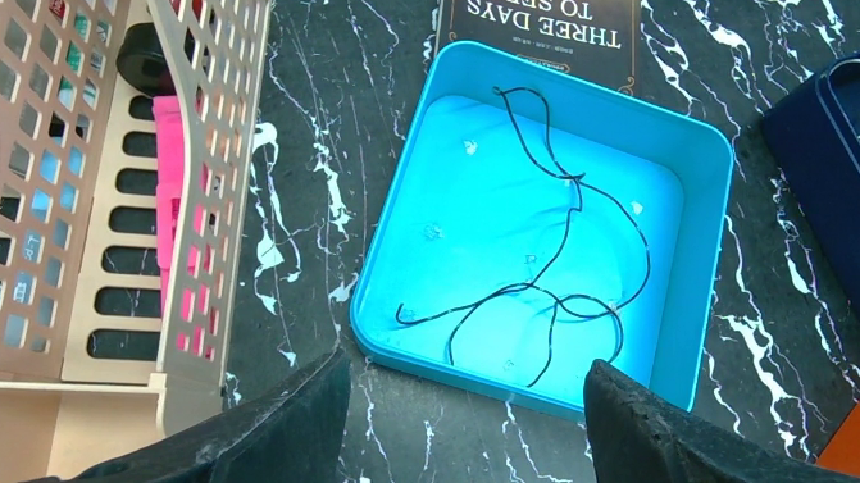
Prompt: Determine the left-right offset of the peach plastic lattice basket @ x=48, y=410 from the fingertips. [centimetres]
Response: 21.1 centimetres to the left.

